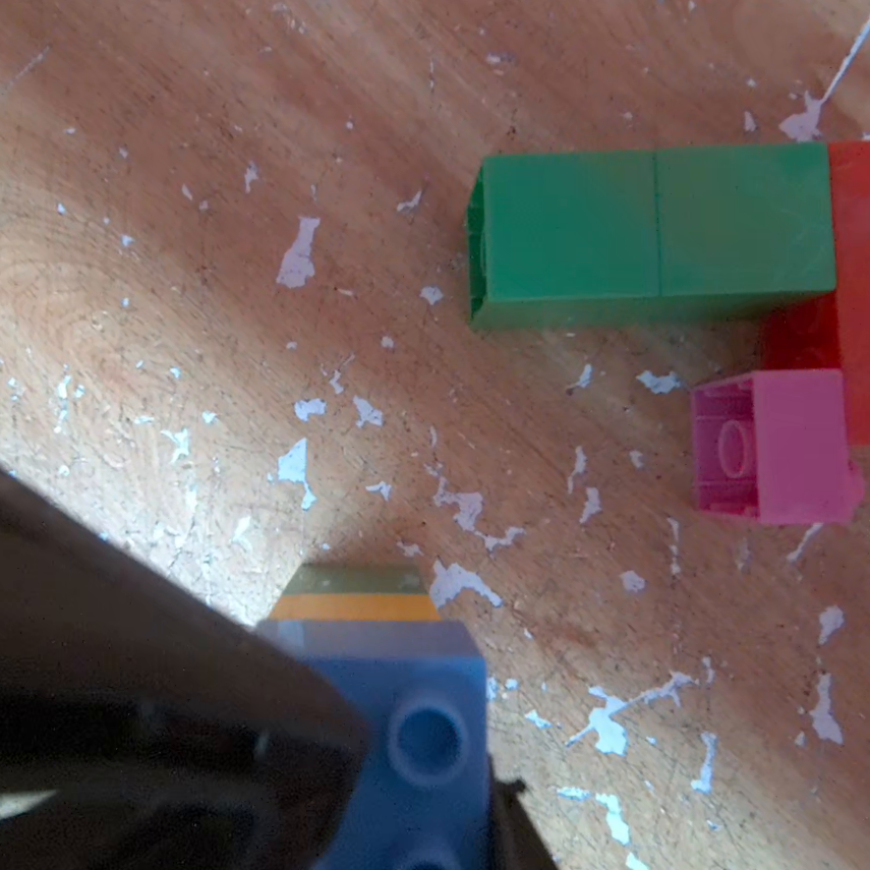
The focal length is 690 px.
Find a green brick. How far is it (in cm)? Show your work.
Location: (743, 198)
Endpoints: (660, 236), (831, 226)
Size in the image = √((831 - 660)² + (236 - 226)²) = 171 px
Real size ≈ 3.8 cm
Distance from the camera = focal length × real size / size in the image = 690 × 3.8 / 171 = 15.3 cm
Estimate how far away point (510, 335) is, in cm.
18.2
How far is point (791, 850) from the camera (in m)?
0.173
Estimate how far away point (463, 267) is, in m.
0.184
